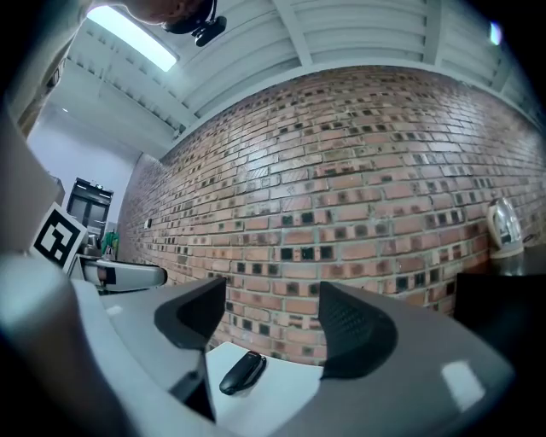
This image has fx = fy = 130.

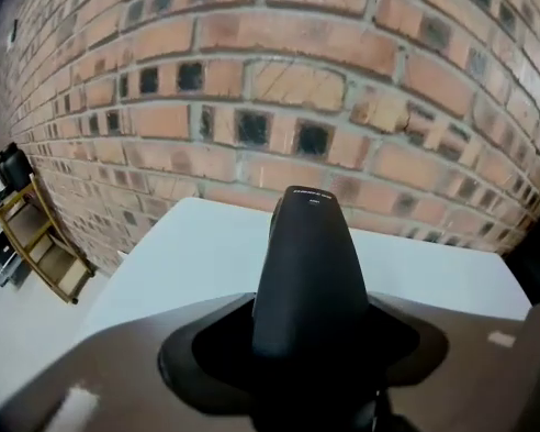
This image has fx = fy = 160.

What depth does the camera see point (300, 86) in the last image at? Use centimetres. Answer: 33.2 centimetres
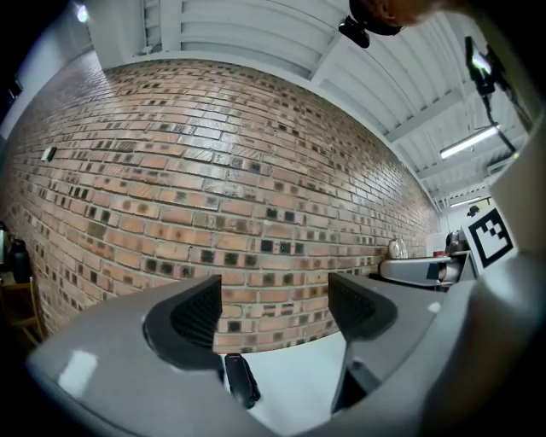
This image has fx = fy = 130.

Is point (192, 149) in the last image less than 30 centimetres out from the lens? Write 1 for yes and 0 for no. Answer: 0
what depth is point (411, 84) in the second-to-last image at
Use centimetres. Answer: 23.9 centimetres
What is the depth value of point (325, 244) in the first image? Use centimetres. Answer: 44.3 centimetres
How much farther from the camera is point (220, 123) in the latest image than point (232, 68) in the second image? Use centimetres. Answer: 10.0 centimetres
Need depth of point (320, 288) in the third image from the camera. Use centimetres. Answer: 44.7 centimetres
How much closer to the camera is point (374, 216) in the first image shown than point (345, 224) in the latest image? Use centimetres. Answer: 18.2 centimetres
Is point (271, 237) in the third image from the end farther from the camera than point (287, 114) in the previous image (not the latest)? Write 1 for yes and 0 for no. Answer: 1
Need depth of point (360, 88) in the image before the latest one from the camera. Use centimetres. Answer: 29.2 centimetres
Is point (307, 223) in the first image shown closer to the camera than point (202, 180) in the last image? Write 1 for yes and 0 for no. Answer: 0
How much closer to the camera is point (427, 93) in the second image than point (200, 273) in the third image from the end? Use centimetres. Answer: 46.1 centimetres
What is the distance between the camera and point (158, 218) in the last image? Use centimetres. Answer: 29.7 centimetres
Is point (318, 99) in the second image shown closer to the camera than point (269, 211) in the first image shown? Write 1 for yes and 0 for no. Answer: 1
